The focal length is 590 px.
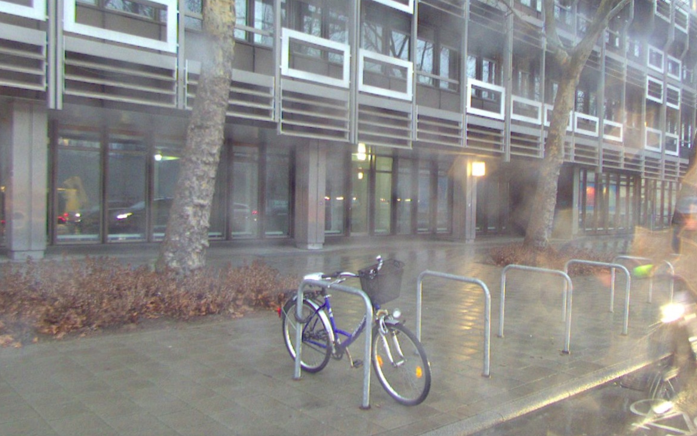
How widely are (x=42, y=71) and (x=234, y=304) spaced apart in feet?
23.2

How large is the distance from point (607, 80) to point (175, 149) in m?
22.8

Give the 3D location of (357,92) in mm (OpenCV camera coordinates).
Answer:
(241, -3248, 15931)

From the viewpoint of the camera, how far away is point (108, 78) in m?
12.6

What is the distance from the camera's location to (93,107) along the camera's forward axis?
1301cm

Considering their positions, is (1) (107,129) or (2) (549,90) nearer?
(1) (107,129)

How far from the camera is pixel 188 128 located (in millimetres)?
8436

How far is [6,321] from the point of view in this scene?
6.15 m

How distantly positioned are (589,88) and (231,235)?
1803 cm

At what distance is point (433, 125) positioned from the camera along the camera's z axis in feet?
65.2

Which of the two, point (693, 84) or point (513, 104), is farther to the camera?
point (693, 84)

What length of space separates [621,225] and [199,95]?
2721 cm

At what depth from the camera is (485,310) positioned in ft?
27.4

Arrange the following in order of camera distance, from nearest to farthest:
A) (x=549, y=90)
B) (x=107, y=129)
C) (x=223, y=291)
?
1. (x=223, y=291)
2. (x=107, y=129)
3. (x=549, y=90)

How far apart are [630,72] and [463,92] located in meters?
13.1

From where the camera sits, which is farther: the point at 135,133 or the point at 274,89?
the point at 135,133

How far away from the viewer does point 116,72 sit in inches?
502

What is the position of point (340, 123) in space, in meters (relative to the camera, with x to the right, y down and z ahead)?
(-0.22, -2.61, 17.05)

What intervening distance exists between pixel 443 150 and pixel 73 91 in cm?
1339

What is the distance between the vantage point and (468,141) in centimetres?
2116

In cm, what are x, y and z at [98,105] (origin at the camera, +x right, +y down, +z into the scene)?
(-529, -229, 1267)

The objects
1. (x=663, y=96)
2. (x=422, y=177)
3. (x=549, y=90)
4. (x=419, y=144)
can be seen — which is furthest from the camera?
(x=663, y=96)

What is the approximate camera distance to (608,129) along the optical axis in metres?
26.3
